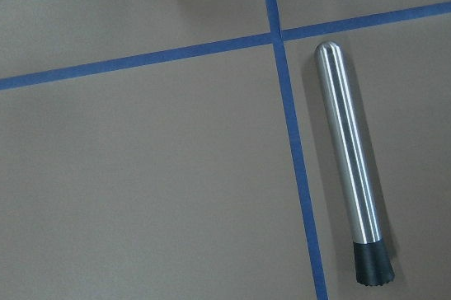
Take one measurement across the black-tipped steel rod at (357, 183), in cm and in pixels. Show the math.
Physical size ≈ 20.9 cm
Edges: (331, 42), (376, 285)
Size in the image = √((376 - 331)² + (285 - 42)²) = 247 px
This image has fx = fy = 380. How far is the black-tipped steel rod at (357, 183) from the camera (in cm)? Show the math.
Depth = focal length · physical size / size in the image = 380 · 20.9 / 247 = 32.2 cm
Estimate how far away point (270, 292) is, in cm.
34.4
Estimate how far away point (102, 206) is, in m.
0.342
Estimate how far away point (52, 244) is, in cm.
34.2
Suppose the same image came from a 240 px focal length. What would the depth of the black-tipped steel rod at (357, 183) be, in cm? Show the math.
Depth = focal length · physical size / size in the image = 240 · 20.9 / 247 = 20.3 cm
